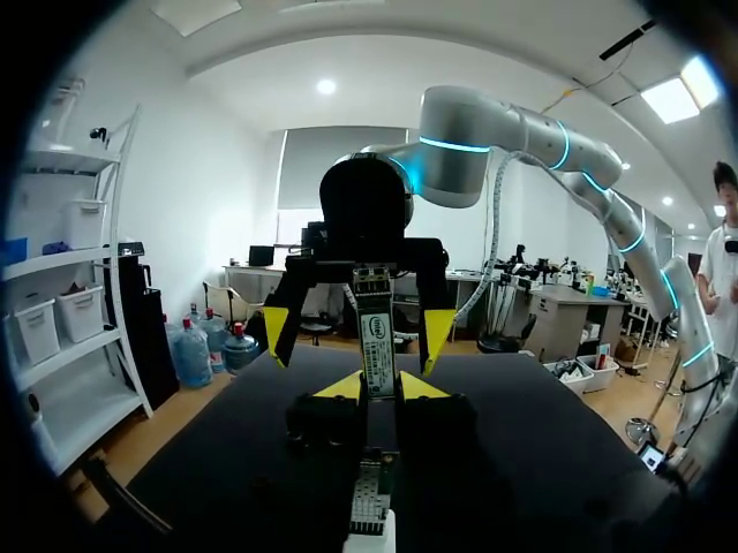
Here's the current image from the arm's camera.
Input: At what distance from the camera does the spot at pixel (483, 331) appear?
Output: 2.45 m
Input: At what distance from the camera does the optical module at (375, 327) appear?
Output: 0.10 m
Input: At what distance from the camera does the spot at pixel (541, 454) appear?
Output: 0.22 m
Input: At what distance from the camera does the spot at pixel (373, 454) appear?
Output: 0.11 m
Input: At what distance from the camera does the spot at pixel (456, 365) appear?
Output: 0.51 m
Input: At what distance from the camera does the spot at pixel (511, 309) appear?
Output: 2.10 m
